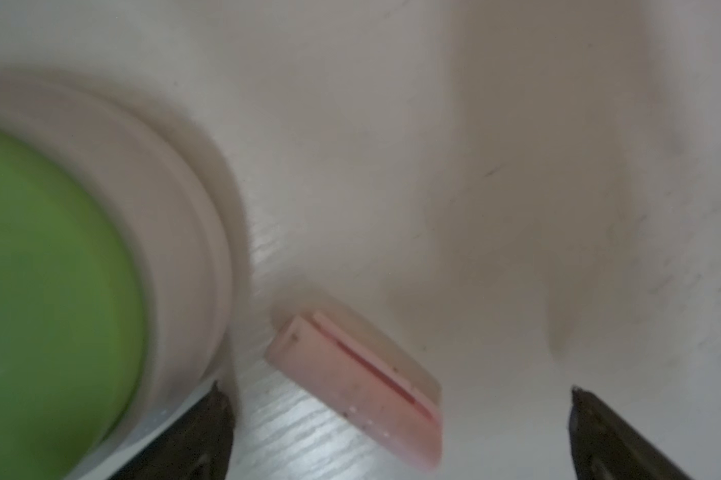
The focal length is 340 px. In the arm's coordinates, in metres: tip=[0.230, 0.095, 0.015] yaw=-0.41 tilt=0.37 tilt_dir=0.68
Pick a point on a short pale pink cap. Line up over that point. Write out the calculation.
Short pale pink cap: at (358, 383)
Going straight down, the gripper lands at: (396, 407)
Offset right in the image ≈ -0.010 m
Offset up in the image ≈ 0.008 m
Image right, in the arm's axes = (cos(yaw), sin(yaw)) = (cos(-0.41), sin(-0.41)) = (0.917, -0.399)
Image up, in the arm's axes = (-sin(yaw), cos(yaw)) = (0.399, 0.917)
Move = offset right * image right + offset up * image up = -0.010 * (0.917, -0.399) + 0.008 * (0.399, 0.917) = (-0.006, 0.011) m
Goal = tip + move = (0.230, 0.095) + (-0.006, 0.011) = (0.224, 0.106) m
Length of the move = sqrt((-0.006)^2 + 0.011^2) = 0.013 m
Lined up already (within 0.02 m)? 0.013 < 0.02, so yes
